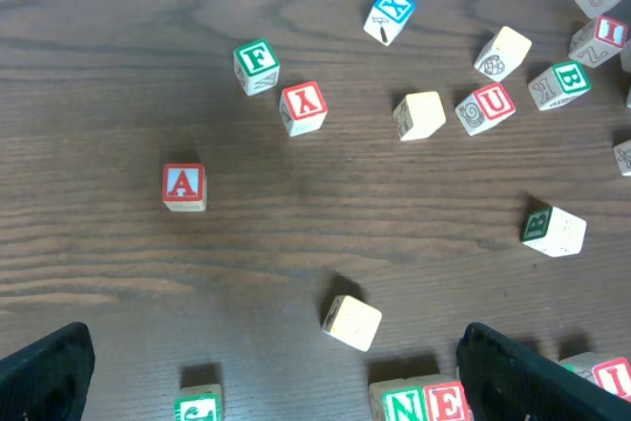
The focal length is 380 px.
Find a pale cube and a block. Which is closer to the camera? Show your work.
Pale cube: at (554, 229), depth ~ 30.3 cm
Block: at (354, 317), depth ~ 27.3 cm
Compare the depths: 27.3 < 30.3
Closer to the camera: block
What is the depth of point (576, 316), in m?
0.319
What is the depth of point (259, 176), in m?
0.324
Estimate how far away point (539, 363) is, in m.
0.070
